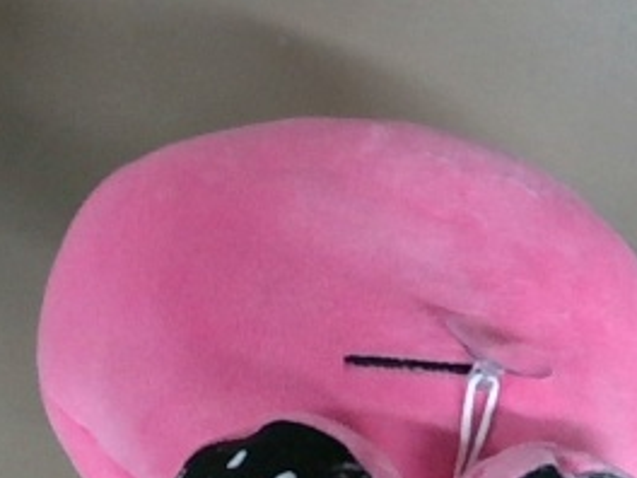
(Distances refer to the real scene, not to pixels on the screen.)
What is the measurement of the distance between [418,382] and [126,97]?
0.349 metres

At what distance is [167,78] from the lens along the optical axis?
19.77 inches

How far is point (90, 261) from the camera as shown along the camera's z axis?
226 millimetres

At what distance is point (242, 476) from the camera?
0.164 m

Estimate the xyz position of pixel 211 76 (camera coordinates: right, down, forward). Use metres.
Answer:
(-0.057, -0.086, 0.498)

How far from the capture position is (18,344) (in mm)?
570

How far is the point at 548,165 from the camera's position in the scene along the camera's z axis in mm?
491

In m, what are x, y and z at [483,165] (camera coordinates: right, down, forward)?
(0.040, -0.018, 0.227)

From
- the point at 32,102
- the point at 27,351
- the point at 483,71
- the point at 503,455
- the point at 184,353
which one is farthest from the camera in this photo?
the point at 27,351

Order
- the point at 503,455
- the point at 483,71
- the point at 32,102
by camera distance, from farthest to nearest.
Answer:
the point at 32,102
the point at 483,71
the point at 503,455

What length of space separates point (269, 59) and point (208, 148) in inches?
10.31

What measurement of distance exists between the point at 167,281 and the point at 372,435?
60 mm

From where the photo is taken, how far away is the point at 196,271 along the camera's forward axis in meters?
0.218

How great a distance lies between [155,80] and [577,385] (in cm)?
35.4

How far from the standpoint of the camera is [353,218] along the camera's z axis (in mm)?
220

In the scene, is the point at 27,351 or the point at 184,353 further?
the point at 27,351

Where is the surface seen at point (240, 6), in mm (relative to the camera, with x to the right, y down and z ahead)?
(-40, -119, 484)

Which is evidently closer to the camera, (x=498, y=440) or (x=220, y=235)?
(x=498, y=440)

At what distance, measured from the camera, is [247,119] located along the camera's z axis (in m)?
0.503

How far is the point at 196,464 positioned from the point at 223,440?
10 millimetres

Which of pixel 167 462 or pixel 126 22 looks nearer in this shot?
pixel 167 462

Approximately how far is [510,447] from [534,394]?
14mm

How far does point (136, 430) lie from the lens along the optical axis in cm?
20.6
